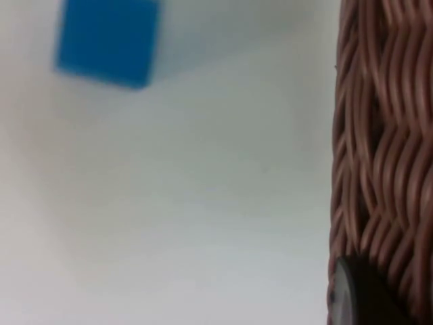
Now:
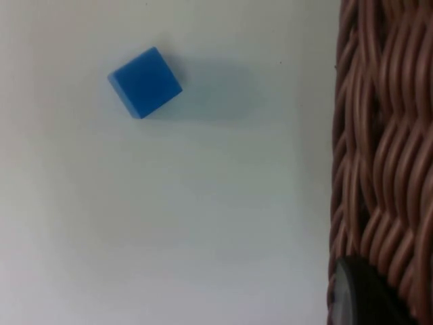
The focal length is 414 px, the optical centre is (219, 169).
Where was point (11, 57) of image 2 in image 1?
out of view
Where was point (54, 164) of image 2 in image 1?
out of view
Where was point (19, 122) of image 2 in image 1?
out of view
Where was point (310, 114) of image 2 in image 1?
out of view
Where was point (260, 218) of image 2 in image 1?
out of view
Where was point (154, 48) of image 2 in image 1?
out of view
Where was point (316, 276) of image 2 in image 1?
out of view
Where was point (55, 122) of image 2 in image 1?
out of view
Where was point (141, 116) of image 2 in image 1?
out of view
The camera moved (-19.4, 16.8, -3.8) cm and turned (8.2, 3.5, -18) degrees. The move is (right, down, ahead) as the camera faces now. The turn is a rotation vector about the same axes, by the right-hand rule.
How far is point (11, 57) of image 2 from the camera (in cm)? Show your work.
Match in image 1: out of view, so can't triangulate
Estimated depth: about 23.9 cm
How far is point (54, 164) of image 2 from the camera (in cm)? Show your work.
Match in image 1: out of view, so can't triangulate
Estimated depth: about 25.2 cm
